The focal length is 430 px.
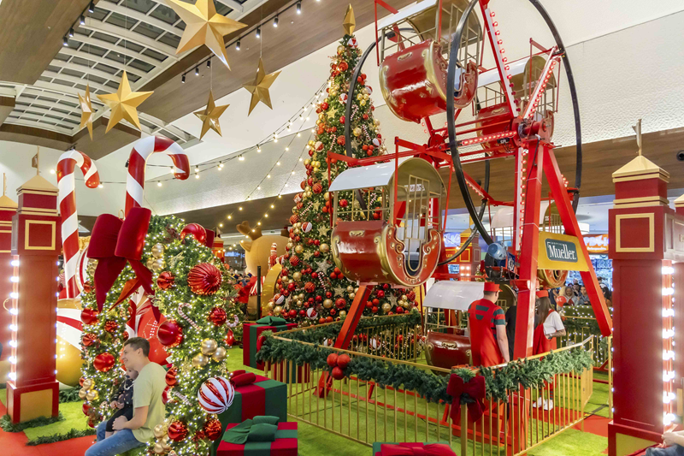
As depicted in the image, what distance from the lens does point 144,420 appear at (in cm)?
294

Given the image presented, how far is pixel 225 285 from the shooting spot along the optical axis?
339cm

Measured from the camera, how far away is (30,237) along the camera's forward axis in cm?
498

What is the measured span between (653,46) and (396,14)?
186 inches

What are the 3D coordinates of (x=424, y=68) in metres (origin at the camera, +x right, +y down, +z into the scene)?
(0.80, -1.56, 4.21)

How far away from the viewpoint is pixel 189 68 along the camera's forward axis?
437 inches

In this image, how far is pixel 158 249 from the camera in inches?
123

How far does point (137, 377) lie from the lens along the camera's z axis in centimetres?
295

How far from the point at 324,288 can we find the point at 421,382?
358 cm

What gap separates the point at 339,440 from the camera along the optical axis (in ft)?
14.5

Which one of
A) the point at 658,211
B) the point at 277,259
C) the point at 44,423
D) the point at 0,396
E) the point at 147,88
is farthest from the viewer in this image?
the point at 147,88

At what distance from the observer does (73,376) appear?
19.2 ft

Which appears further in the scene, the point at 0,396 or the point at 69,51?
the point at 69,51

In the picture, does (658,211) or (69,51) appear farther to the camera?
(69,51)

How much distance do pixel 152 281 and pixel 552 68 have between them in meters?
5.17

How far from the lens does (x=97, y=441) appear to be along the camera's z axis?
3031 mm

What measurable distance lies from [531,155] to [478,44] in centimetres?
143

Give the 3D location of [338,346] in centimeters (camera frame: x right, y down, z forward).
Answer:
(-5, 147, 538)

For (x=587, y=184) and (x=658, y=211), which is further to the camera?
(x=587, y=184)

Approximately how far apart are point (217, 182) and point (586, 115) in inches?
488

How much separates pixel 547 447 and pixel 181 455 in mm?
3378

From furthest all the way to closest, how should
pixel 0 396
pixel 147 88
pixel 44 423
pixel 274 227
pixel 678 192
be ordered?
pixel 274 227
pixel 147 88
pixel 678 192
pixel 0 396
pixel 44 423

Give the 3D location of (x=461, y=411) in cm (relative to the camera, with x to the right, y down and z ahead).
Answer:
(95, 145, 342)
